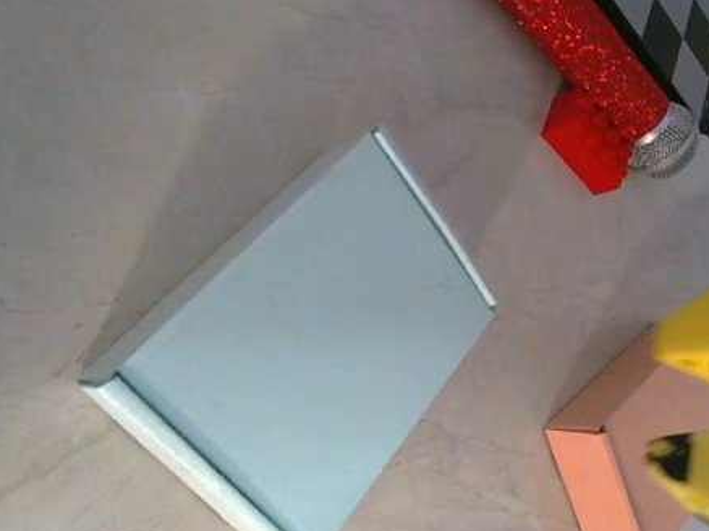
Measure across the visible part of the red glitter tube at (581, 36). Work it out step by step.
Actual span ≈ 3.8 cm
Edges: (553, 61), (604, 16)
Apparent span = √((604 - 553)² + (61 - 16)²) = 68 px
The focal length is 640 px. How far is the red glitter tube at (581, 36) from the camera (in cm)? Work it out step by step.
Distance = focal length × actual span / apparent span = 640 × 3.8 / 68 = 35.8 cm
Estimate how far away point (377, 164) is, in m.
0.265
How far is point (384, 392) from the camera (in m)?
0.261
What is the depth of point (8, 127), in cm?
21.8
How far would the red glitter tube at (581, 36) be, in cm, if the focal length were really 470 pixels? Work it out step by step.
Distance = focal length × actual span / apparent span = 470 × 3.8 / 68 = 26.3 cm
